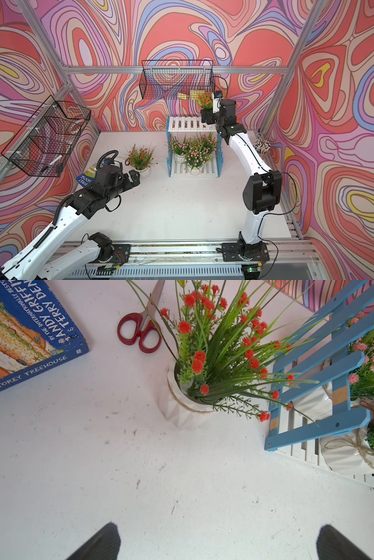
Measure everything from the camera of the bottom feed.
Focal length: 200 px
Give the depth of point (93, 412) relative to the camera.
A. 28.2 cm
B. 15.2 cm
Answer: A
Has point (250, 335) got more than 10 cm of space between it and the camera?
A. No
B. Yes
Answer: B
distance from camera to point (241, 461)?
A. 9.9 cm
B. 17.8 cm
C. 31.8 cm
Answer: C
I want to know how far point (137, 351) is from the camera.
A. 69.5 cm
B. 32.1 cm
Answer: B
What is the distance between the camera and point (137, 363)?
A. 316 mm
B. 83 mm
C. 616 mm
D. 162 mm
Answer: A
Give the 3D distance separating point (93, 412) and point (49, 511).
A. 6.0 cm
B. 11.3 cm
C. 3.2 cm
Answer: B
